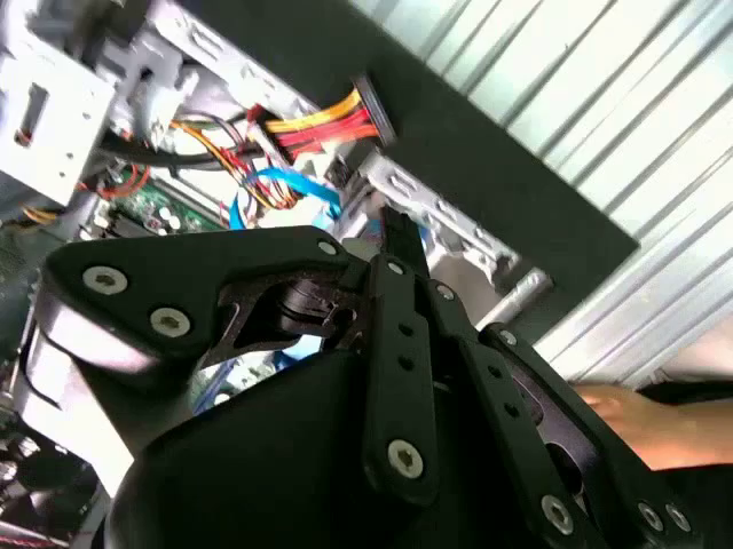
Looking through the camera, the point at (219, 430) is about 0.063 meters away.
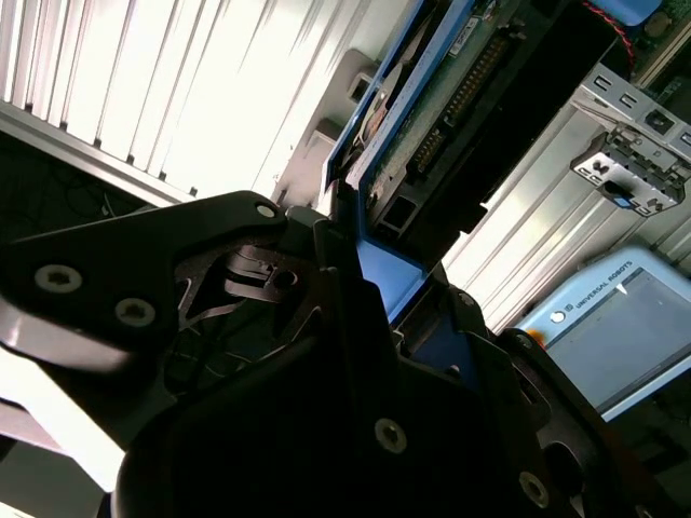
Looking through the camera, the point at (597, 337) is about 0.550 meters away.
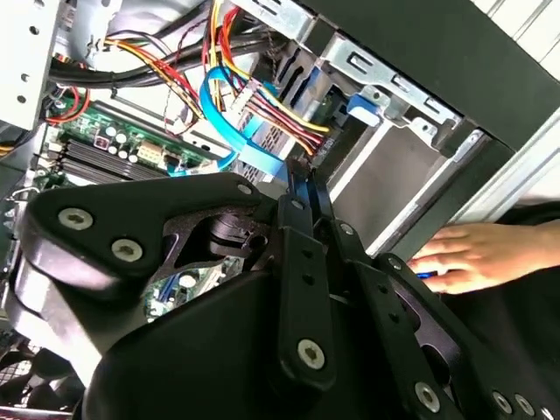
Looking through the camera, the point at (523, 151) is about 0.403 meters away.
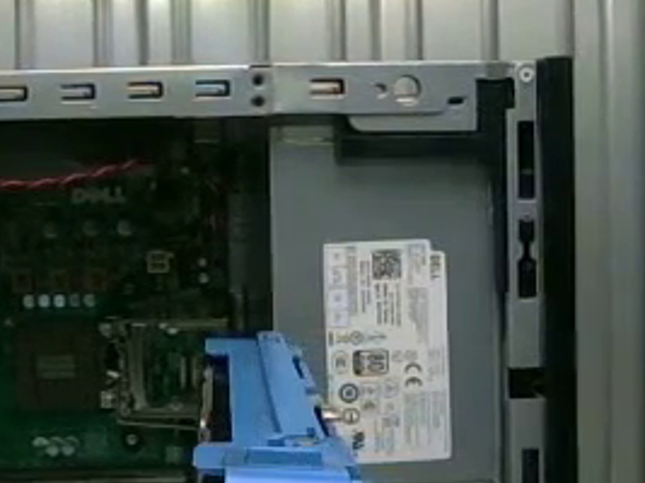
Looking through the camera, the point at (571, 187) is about 0.332 meters away.
